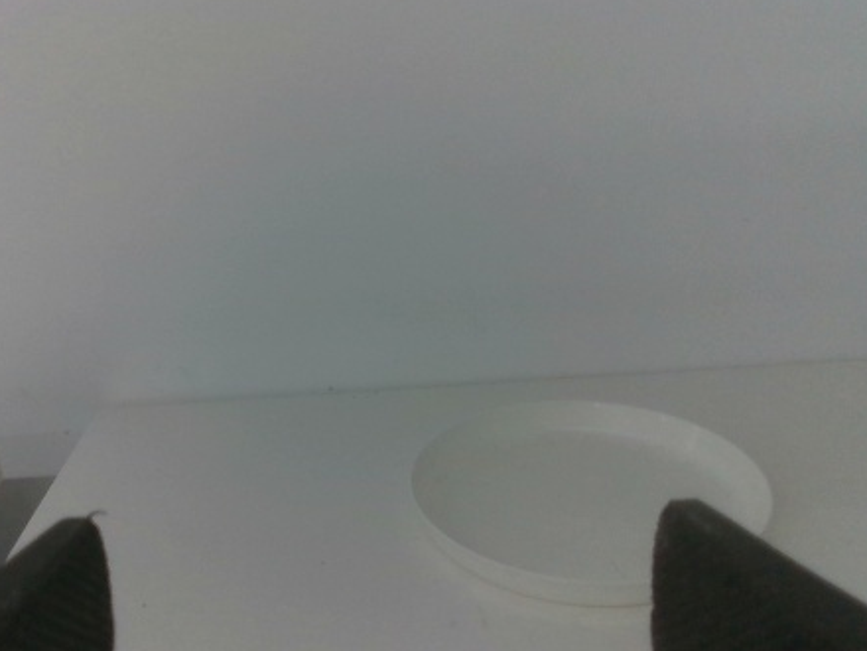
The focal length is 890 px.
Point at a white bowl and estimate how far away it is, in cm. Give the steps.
Pixel: (592, 498)
Endpoints: (416, 504), (773, 504)
Size in pixels = 773 - 416 = 357 px
Physical size ≈ 18.0 cm
Depth = focal length * physical size / size in pixels = 890 * 18.0 / 357 = 44.9 cm
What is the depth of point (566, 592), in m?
0.400
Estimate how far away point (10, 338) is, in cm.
64.2
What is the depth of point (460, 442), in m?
0.544
